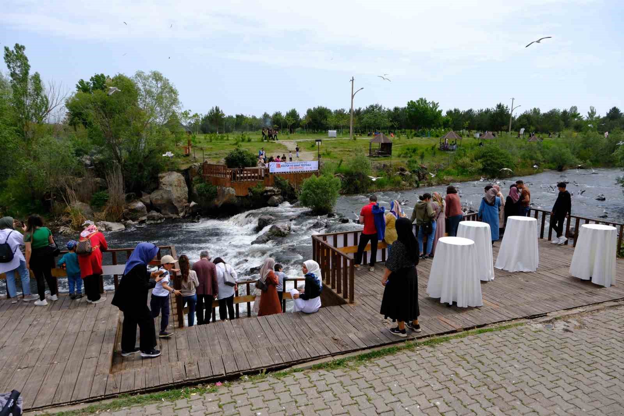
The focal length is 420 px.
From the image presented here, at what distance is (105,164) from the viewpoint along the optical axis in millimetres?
29625

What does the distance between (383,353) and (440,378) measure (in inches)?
33.1

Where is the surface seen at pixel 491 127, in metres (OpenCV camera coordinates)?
(32.38, -14.42, 74.94)

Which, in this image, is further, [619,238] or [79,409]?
[619,238]

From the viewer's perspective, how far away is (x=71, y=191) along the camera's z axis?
26.0m

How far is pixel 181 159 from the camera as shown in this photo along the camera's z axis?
105ft

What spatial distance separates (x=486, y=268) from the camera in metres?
8.12

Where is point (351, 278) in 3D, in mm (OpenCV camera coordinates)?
(666, 1172, 6938)

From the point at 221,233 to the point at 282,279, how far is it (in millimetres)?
15880

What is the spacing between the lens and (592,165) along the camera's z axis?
5053 centimetres

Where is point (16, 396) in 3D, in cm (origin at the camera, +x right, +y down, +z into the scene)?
(-234, 149, 330)

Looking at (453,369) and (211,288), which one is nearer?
(453,369)

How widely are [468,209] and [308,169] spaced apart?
1189 centimetres

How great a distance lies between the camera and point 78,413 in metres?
4.29

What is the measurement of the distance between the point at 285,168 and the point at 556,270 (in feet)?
73.5

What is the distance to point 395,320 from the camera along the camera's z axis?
611 cm

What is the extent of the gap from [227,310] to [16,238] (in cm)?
421

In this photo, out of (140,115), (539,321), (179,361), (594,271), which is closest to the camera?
(179,361)

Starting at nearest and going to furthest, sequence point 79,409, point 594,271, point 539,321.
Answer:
1. point 79,409
2. point 539,321
3. point 594,271

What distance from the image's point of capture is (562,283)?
313 inches

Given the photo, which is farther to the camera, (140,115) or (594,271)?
(140,115)

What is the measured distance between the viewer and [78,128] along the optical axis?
34719mm

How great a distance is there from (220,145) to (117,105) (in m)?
14.1
